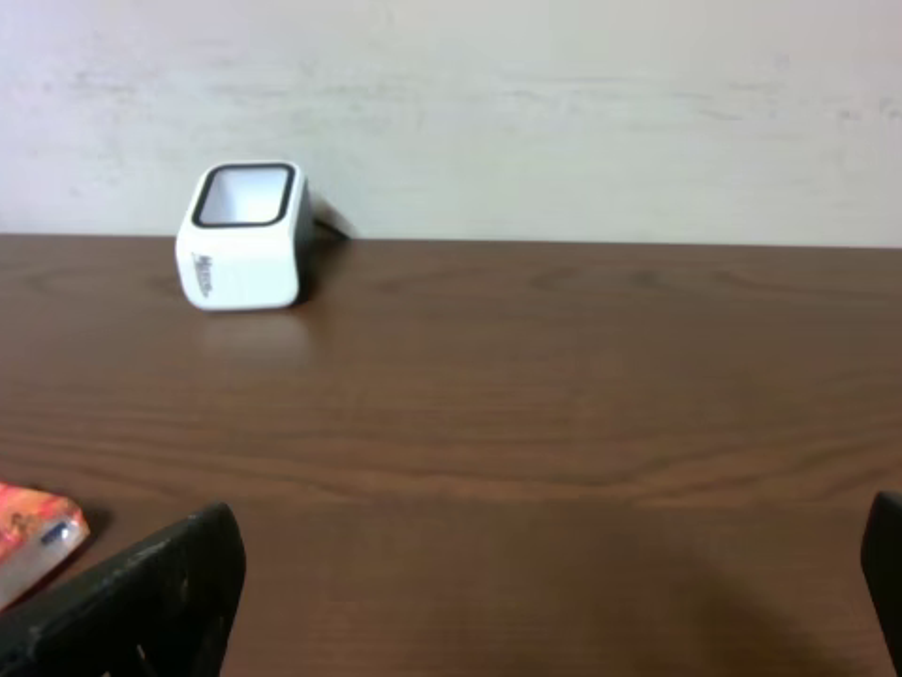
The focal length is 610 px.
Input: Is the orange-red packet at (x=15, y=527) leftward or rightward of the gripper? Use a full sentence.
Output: With the gripper as reference, the orange-red packet at (x=15, y=527) sits to the left.
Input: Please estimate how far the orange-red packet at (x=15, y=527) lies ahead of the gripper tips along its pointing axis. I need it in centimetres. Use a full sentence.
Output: Projected onto the approach axis, the distance from the fingertips to the orange-red packet at (x=15, y=527) comes to 12.6 centimetres.
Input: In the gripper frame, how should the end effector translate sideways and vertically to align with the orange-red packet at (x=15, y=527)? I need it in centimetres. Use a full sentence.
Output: The alignment correction needed for the orange-red packet at (x=15, y=527) in the gripper frame is 22.4 centimetres to the left and 10.9 centimetres down.
